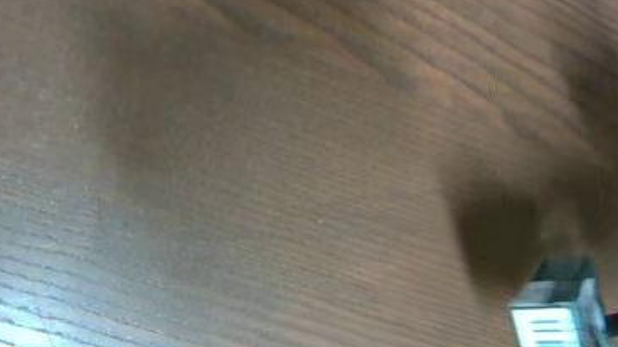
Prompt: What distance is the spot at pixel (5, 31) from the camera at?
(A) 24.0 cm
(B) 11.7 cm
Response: (A) 24.0 cm

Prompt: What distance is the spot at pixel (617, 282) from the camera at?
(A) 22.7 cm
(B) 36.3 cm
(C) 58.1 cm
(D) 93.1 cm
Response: (B) 36.3 cm

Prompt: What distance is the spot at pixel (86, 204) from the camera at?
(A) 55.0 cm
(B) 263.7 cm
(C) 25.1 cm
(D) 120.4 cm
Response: (C) 25.1 cm

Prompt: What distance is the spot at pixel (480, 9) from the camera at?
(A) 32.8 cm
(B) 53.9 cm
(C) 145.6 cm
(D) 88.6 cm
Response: (A) 32.8 cm

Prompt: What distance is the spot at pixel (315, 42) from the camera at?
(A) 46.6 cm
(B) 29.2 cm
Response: (B) 29.2 cm

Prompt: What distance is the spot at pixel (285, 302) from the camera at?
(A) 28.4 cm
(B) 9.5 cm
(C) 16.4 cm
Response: (A) 28.4 cm

